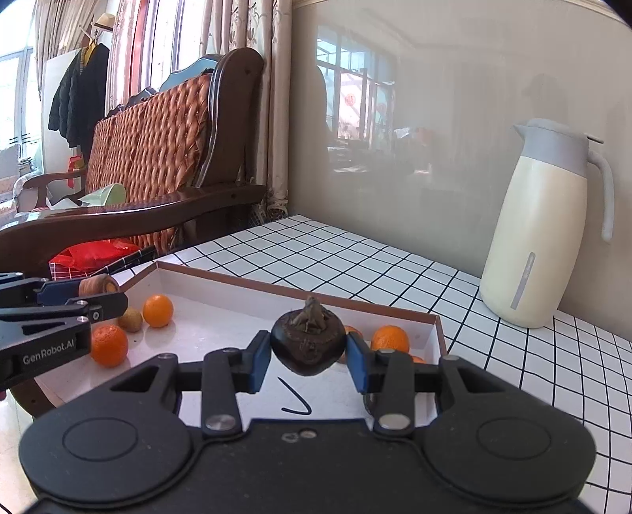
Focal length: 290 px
The white tiled table at (356, 261) or the surface at (146, 459): which one is nearer the camera?
Answer: The surface at (146, 459).
The surface at (106, 443) or the dried stem cap at (311, 318): which one is nearer the camera?
Answer: The surface at (106, 443).
The cream thermos jug at (541, 233) or the surface at (330, 134): which one is nearer the camera?
Answer: The cream thermos jug at (541, 233).
The surface at (407, 319) or the surface at (401, 361): which one is nearer the camera?
Answer: The surface at (401, 361).
The surface at (277, 414) or the small brownish fruit at (131, 319): which one is nearer the camera?
Answer: The surface at (277, 414).
I'd like the distance from the camera to the surface at (333, 333).
Answer: Roughly 13.9 cm.
